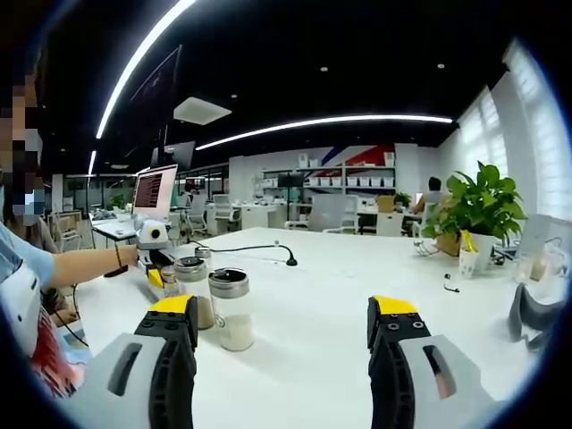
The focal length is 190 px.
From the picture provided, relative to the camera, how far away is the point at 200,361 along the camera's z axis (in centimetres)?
18.5

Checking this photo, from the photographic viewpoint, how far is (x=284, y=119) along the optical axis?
379.7cm

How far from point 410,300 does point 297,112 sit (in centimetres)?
386.8

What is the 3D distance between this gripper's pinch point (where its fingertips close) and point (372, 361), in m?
0.073

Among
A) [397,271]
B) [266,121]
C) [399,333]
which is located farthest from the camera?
[266,121]

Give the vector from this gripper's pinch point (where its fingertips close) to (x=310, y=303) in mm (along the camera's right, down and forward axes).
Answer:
(45, 137, 246)

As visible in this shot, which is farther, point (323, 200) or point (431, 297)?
point (323, 200)

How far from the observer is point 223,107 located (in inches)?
115.28

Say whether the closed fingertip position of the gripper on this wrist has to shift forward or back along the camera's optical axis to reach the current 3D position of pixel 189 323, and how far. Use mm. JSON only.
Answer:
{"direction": "back", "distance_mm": 50}

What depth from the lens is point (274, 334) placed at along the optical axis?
269mm

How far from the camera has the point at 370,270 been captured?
53.8 centimetres

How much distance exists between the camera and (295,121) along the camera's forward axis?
371.1 cm

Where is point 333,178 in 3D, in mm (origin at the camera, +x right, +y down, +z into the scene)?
(1395, -1017, 5142)

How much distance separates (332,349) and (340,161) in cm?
536.6

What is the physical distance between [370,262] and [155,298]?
0.670 meters

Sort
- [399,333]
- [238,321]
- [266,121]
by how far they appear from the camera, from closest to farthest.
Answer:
1. [399,333]
2. [238,321]
3. [266,121]

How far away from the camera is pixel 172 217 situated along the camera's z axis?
195.5 centimetres

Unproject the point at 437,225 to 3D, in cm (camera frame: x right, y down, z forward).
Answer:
(57.9, 4.3, 54.1)

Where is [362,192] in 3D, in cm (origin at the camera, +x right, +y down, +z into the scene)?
(211.2, -58.9, 479.2)

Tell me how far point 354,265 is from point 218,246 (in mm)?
594

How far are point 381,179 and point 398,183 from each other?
0.494m

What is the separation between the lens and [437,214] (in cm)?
55.0

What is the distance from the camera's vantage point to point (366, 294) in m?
0.391

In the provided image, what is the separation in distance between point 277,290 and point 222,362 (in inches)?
9.92

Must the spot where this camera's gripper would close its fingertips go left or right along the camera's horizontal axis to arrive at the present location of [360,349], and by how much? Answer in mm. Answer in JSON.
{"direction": "right", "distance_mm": 105}

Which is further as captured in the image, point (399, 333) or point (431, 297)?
point (431, 297)

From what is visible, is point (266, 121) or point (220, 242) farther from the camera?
point (266, 121)
